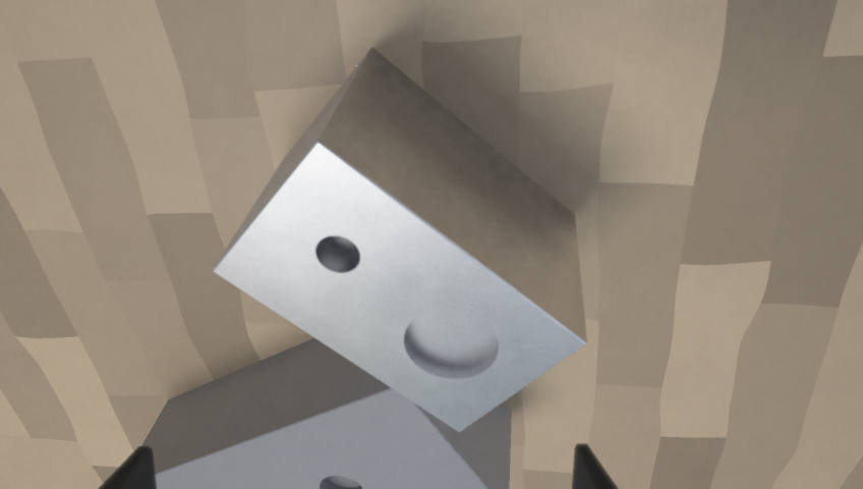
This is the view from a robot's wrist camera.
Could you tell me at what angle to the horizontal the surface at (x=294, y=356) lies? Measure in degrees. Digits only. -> 90
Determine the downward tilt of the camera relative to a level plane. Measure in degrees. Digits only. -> 54
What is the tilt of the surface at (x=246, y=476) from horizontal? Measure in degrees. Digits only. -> 0
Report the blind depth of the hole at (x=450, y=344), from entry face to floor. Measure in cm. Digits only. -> 0.6
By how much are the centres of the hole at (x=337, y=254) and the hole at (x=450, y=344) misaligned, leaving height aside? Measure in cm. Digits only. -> 4.9
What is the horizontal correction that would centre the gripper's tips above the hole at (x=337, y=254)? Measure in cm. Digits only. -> 2.4
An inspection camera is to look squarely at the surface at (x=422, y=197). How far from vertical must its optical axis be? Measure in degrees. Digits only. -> 90
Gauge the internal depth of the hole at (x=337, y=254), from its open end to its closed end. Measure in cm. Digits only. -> 1.2
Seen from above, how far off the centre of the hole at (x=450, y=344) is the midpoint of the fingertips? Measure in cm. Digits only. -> 3.5
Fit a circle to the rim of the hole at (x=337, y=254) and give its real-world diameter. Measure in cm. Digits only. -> 1.4
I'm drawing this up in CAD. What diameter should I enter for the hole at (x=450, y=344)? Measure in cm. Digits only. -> 3.2
